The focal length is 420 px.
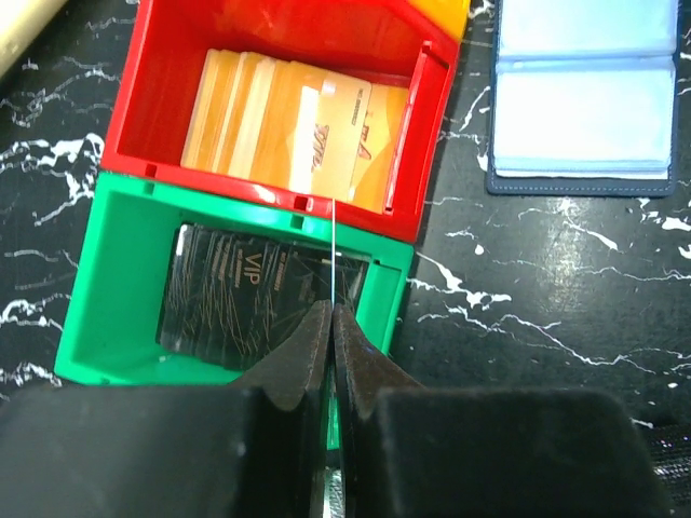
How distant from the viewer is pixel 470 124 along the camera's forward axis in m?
0.27

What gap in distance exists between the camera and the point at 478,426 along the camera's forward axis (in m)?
0.03

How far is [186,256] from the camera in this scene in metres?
0.29

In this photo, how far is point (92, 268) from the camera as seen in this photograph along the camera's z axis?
0.791ft

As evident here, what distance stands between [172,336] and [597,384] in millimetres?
277

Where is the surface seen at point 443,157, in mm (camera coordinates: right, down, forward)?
(69, -69, 276)

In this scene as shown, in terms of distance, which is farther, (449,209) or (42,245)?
(42,245)

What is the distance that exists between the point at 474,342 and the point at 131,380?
0.21m

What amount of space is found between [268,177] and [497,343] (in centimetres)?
18.1

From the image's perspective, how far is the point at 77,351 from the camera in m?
0.24

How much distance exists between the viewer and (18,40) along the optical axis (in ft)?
1.09

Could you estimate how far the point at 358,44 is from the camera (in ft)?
0.84

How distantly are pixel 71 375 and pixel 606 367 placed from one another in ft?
1.02

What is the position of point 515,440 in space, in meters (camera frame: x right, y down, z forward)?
(0.013, 0.013, 0.031)

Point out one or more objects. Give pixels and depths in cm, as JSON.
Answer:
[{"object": "green bin", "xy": [120, 270], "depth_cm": 26.1}, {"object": "red bin", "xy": [140, 107], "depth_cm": 24.5}]

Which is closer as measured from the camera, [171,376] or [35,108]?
[171,376]

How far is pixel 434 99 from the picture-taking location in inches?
9.50

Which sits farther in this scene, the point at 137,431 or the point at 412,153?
the point at 412,153
